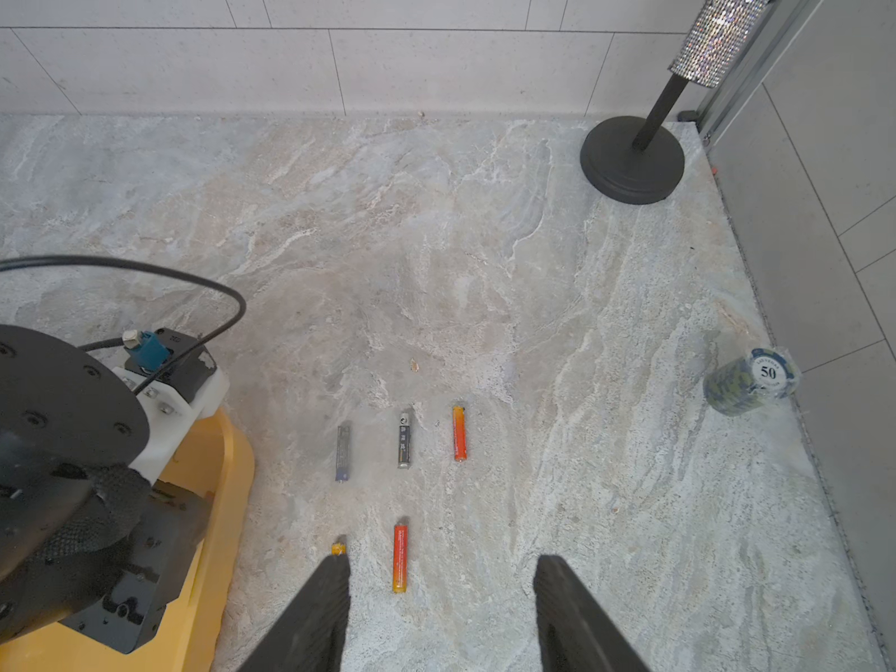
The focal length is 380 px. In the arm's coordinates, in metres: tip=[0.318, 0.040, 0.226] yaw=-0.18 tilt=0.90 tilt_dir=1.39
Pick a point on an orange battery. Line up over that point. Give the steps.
Orange battery: at (459, 411)
Spot straight below the gripper: (442, 553)
Offset right in the image ≈ 0.014 m
Offset up in the image ≈ 0.103 m
Image right, in the arm's axes = (cos(yaw), sin(yaw)) = (cos(-0.18), sin(-0.18)) = (0.984, -0.179)
Image up, in the arm's axes = (-sin(yaw), cos(yaw)) = (0.179, 0.984)
Move = offset right × image right + offset up × image up = 0.014 × (0.984, -0.179) + 0.103 × (0.179, 0.984) = (0.032, 0.099) m
Goal = tip + move = (0.318, 0.040) + (0.032, 0.099) = (0.350, 0.139) m
Length of the move = √(0.032² + 0.099²) = 0.104 m
Lined up before the move (within 0.02 m)? 0.104 ≥ 0.02, so no
